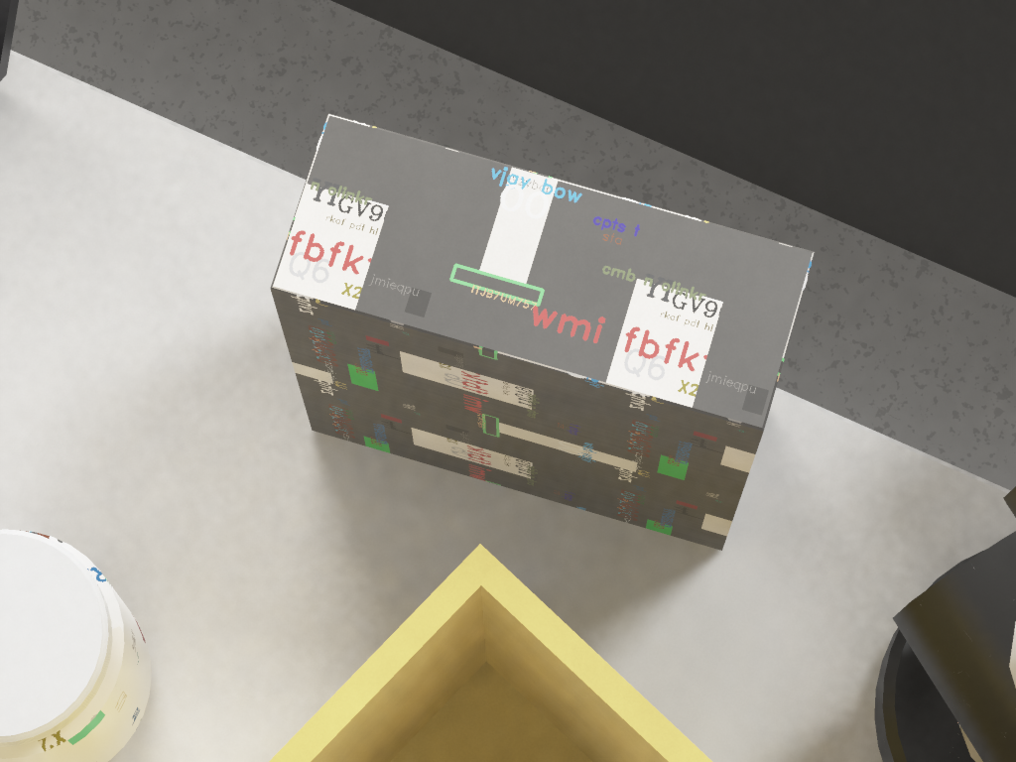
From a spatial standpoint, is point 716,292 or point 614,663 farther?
point 614,663

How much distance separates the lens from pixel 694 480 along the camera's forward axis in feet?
3.552

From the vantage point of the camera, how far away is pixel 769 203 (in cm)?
187.1

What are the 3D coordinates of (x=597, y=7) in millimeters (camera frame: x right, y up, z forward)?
(50, 209, 1709)

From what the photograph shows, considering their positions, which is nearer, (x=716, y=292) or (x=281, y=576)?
(x=716, y=292)

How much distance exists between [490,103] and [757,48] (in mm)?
271

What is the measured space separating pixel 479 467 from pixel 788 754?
161 mm

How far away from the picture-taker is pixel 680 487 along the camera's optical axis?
3.610 feet

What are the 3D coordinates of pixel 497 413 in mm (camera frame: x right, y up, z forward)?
(-4, -11, 1073)

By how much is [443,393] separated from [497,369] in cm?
6.1

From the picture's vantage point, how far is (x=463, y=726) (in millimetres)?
1167

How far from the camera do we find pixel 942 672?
1.054m

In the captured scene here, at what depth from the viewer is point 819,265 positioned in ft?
6.107

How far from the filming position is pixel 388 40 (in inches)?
74.69

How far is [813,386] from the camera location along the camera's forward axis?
1843mm

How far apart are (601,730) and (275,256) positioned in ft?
0.850

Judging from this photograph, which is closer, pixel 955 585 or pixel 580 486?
pixel 955 585

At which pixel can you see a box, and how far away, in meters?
(534, 329), 0.992 meters
